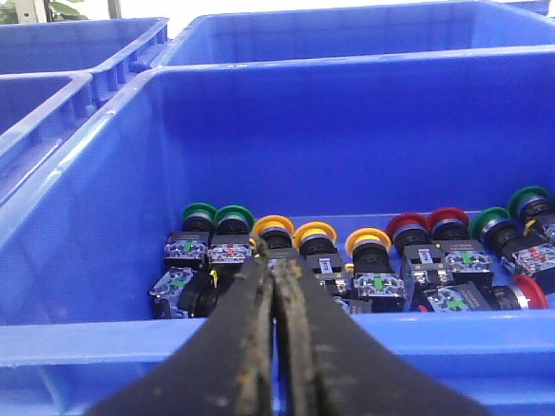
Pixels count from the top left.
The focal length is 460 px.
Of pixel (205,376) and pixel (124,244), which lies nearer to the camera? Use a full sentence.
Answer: Of pixel (205,376) and pixel (124,244), nearest the camera position is pixel (205,376).
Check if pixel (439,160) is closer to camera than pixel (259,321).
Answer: no
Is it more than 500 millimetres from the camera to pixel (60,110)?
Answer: no
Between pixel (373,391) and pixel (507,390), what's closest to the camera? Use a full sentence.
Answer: The nearer to the camera, of pixel (373,391) and pixel (507,390), is pixel (373,391).
